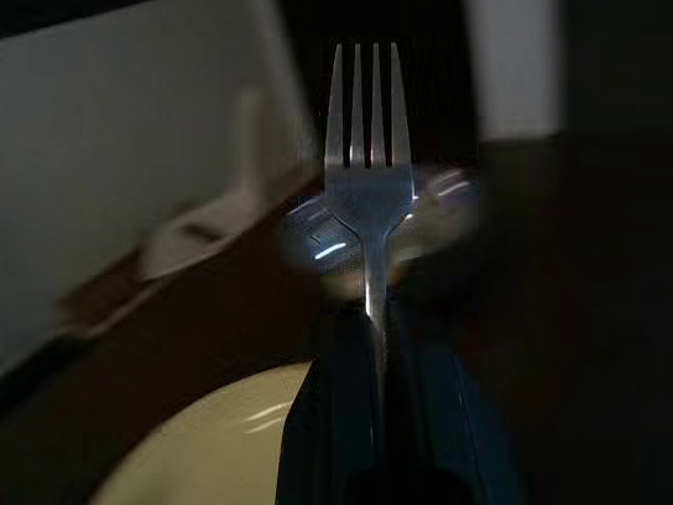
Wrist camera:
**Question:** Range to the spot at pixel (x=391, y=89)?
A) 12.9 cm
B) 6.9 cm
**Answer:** A

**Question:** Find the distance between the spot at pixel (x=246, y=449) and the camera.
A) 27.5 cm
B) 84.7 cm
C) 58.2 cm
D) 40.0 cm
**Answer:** A

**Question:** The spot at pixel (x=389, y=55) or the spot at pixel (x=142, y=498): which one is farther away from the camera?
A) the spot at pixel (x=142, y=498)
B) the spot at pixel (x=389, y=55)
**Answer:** A

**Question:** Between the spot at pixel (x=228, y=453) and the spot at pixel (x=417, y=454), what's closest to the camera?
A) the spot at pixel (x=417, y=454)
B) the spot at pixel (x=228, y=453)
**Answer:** A

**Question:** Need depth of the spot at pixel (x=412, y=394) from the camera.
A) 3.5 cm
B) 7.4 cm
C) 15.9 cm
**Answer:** B

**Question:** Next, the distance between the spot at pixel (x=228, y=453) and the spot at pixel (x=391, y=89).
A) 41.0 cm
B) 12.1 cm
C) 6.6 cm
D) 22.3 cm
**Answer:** D

